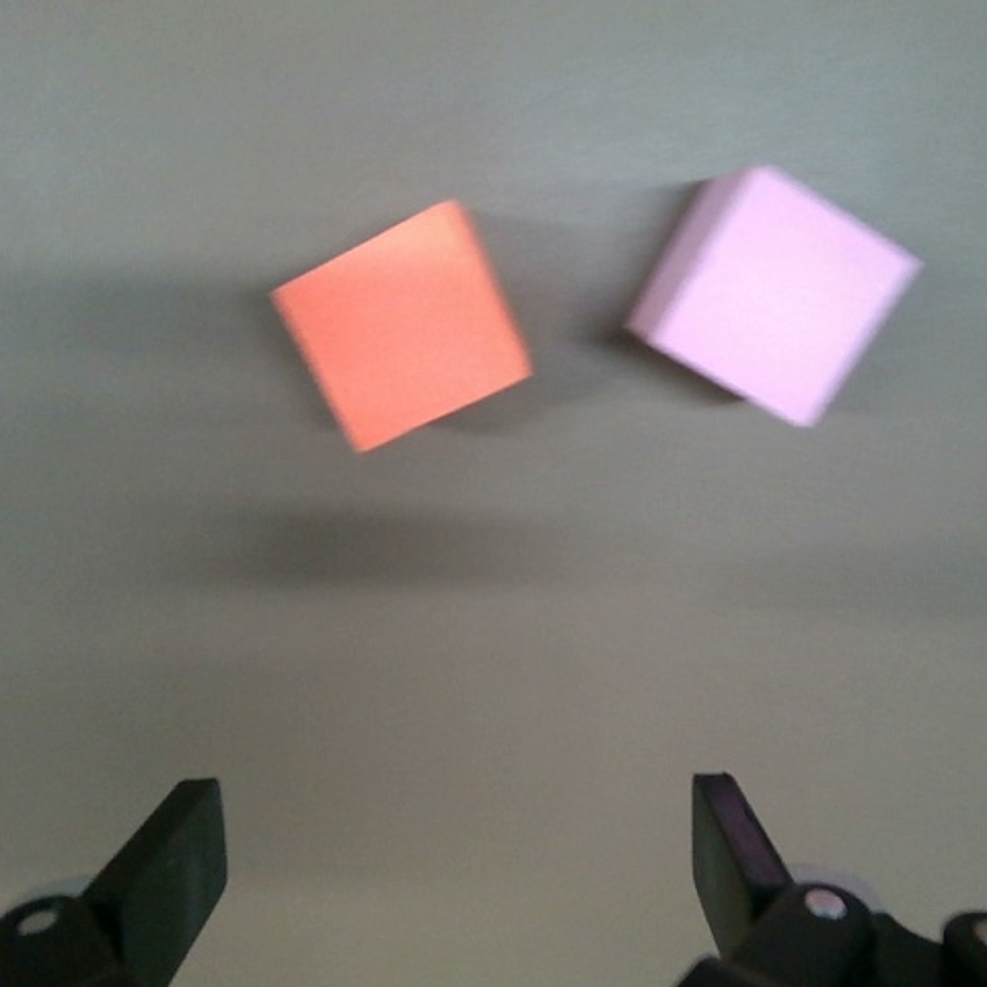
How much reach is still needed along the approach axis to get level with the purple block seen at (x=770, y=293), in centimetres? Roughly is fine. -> approximately 9 centimetres
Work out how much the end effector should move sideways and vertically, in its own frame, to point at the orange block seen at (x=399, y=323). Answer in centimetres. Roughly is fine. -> 2 centimetres to the left / 10 centimetres up
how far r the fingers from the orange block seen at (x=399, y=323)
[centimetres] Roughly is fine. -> approximately 14 centimetres
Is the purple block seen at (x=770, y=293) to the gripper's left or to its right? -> right
